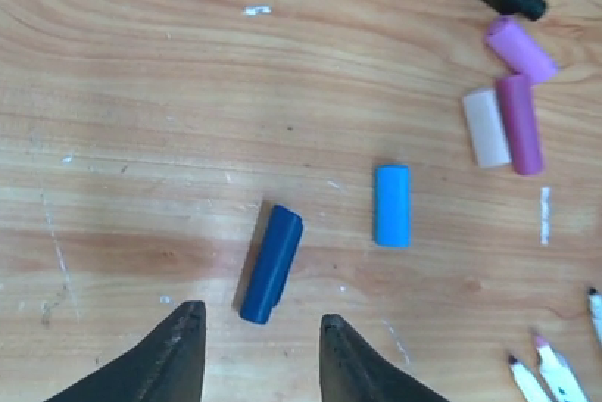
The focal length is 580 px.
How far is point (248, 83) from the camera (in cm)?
19.7
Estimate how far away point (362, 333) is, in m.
0.231
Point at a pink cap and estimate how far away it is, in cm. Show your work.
Location: (508, 40)
Endpoints: (492, 23), (547, 79)
Apparent size = √((547 - 492)² + (79 - 23)²) = 78 px
Real size ≈ 3.2 cm
Distance from the camera = focal length × real size / apparent size = 580 × 3.2 / 78 = 23.8 cm
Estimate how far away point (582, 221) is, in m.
0.264
